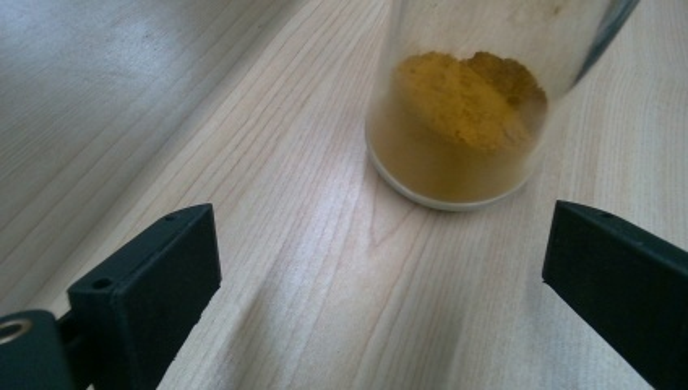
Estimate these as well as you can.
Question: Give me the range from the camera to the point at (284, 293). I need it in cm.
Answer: 14.3 centimetres

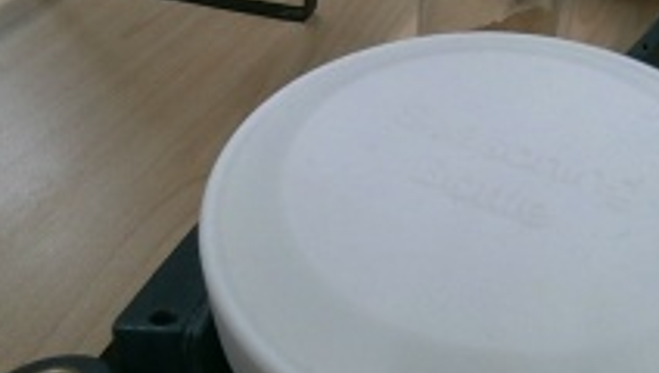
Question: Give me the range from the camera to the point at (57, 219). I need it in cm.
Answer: 25.2 centimetres

